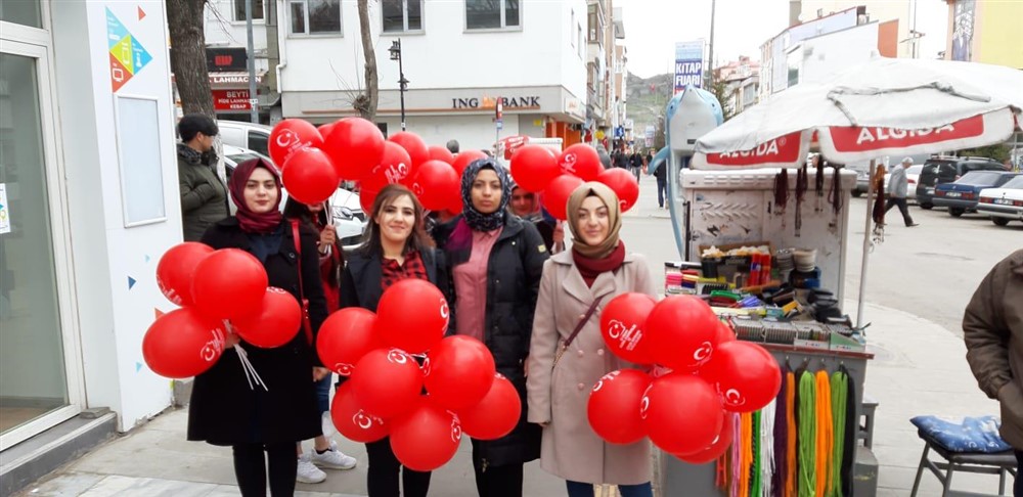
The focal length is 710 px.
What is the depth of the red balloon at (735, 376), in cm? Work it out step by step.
Edge pixels: (721, 343), (765, 406)
True size ≈ 28.8 cm
Size in pixels = sqrt((765 - 721)^2 + (406 - 343)^2) = 77 px
Depth = focal length * true size / size in pixels = 710 * 28.8 / 77 = 265.6 cm
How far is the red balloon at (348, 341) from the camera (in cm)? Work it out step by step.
Edge pixels: (346, 307), (346, 376)
True size ≈ 27.5 cm
Size in pixels = 376 - 307 = 69 px
Depth = focal length * true size / size in pixels = 710 * 27.5 / 69 = 283.0 cm
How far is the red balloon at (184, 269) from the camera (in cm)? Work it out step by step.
Edge pixels: (198, 242), (171, 302)
True size ≈ 27.8 cm
Size in pixels = sqrt((198 - 171)^2 + (302 - 242)^2) = 66 px
Depth = focal length * true size / size in pixels = 710 * 27.8 / 66 = 299.1 cm
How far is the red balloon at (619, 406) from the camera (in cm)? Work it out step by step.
Edge pixels: (619, 369), (619, 445)
True size ≈ 29.0 cm
Size in pixels = 445 - 369 = 76 px
Depth = focal length * true size / size in pixels = 710 * 29.0 / 76 = 270.9 cm
